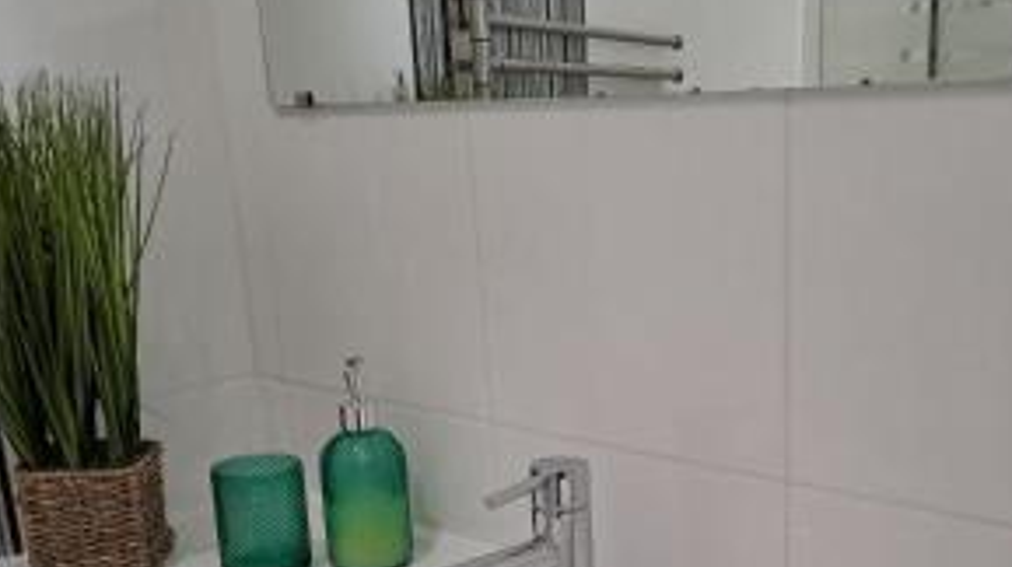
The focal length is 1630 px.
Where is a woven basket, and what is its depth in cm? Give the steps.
Pixel: (96, 523)
Opposite edges: (26, 533), (162, 509)
Span in pixels = √((162 - 26)² + (533 - 509)²) = 138 px
True span ≈ 9.8 cm
Depth = focal length × true span / span in pixels = 1630 × 9.8 / 138 = 115.8 cm
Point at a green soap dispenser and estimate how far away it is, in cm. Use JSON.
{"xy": [365, 491], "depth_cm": 113.4}
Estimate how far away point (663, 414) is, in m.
1.04
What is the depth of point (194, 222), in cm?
127.8
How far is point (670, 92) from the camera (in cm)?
97.7
